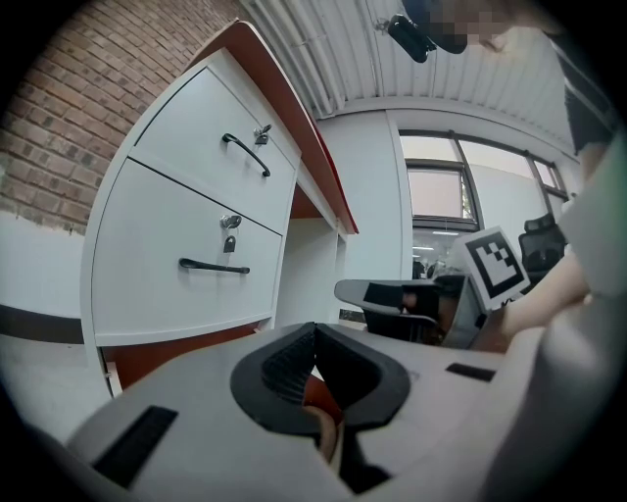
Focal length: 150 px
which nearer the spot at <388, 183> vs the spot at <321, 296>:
spot at <321, 296>
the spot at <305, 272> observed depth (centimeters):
85.6
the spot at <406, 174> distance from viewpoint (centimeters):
128.8
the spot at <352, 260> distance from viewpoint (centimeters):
132.7
